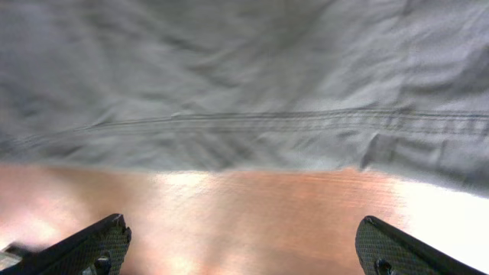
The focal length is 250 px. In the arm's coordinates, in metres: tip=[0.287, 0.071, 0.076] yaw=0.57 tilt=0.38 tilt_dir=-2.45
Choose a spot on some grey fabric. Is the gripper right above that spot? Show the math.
Grey fabric: at (162, 85)
Going straight down, the gripper lands at: (290, 133)
Error right in the picture ≈ -0.101 m
Error up in the picture ≈ 0.023 m
Picture right, in the arm's axes = (cos(yaw), sin(yaw)) = (cos(0.57), sin(0.57)) = (0.842, 0.540)
Picture up, in the arm's axes = (-sin(yaw), cos(yaw)) = (-0.540, 0.842)
Move = error right × picture right + error up × picture up = -0.101 × (0.842, 0.540) + 0.023 × (-0.540, 0.842) = (-0.097, -0.035) m
New position = tip + move = (0.287, 0.071) + (-0.097, -0.035) = (0.190, 0.036) m
Distance to move = √((-0.097)² + (-0.035)²) = 0.103 m
Lined up (within 0.02 m)? 0.103 ≥ 0.02, so no
